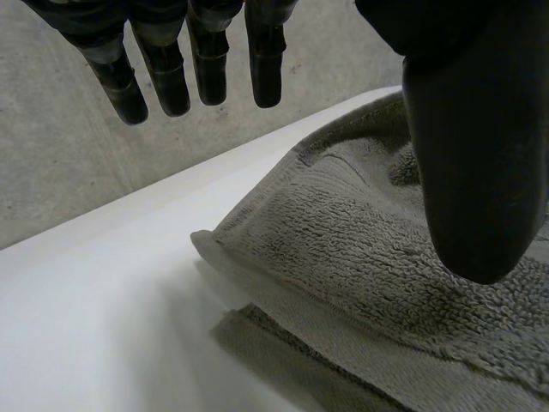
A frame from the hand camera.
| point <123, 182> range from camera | 553 millimetres |
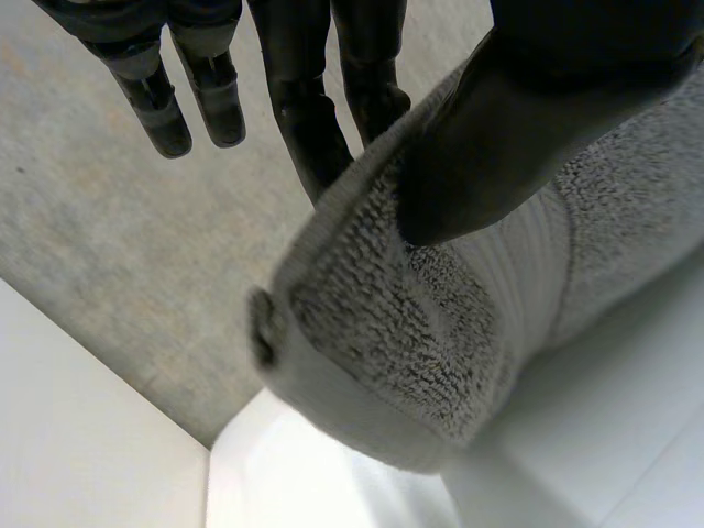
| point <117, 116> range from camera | 613 millimetres |
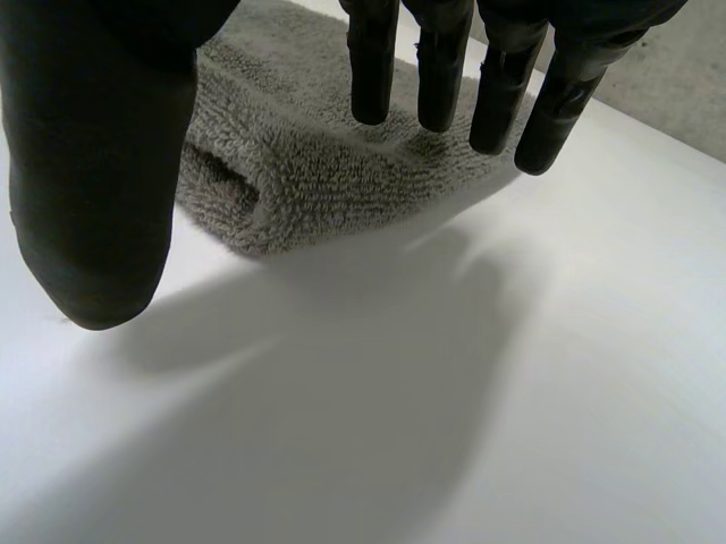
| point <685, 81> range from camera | 542 millimetres |
